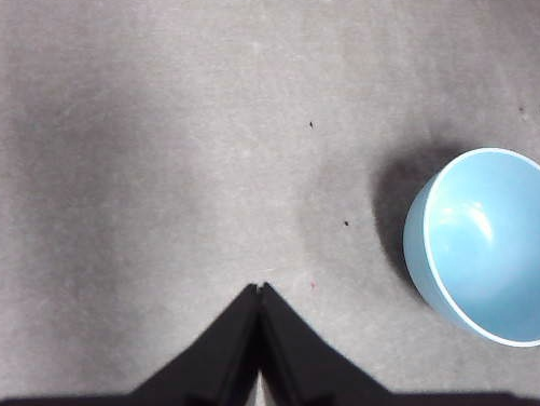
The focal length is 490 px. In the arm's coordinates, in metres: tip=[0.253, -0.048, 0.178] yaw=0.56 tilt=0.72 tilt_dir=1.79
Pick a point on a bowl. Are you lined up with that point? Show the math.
Bowl: at (495, 248)
Spot straight below the gripper: (177, 343)
Offset right in the image ~ 0.220 m
Offset up in the image ~ 0.064 m
Image right, in the arm's axes = (cos(yaw), sin(yaw)) = (cos(0.56), sin(0.56)) = (0.847, 0.531)
Image up, in the arm's axes = (-sin(yaw), cos(yaw)) = (-0.531, 0.847)
Move = offset right * image right + offset up * image up = 0.220 * (0.847, 0.531) + 0.064 * (-0.531, 0.847) = (0.152, 0.171) m
Goal = tip + move = (0.253, -0.048) + (0.152, 0.171) = (0.405, 0.123) m
Length of the move = sqrt(0.152**2 + 0.171**2) = 0.229 m
Lined up (within 0.02 m)? 0.229 >= 0.02, so no
